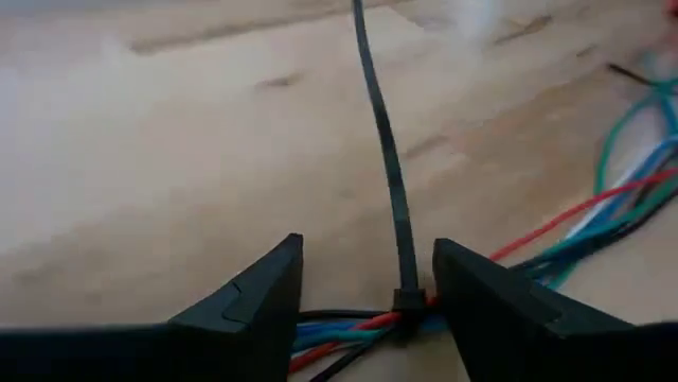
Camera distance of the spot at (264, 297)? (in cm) The depth is 6.6 centimeters.
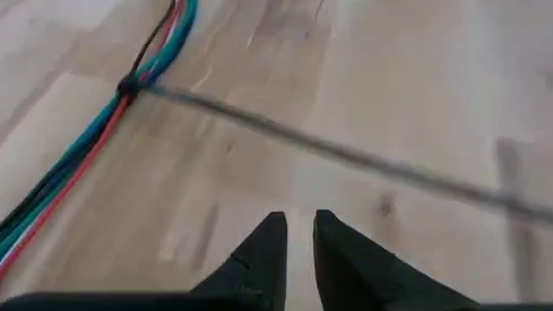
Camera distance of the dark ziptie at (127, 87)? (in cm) The depth is 18.4 centimeters.
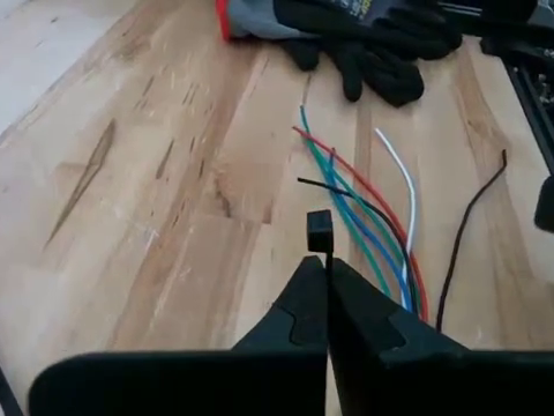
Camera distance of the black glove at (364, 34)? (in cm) The depth is 32.6 centimeters.
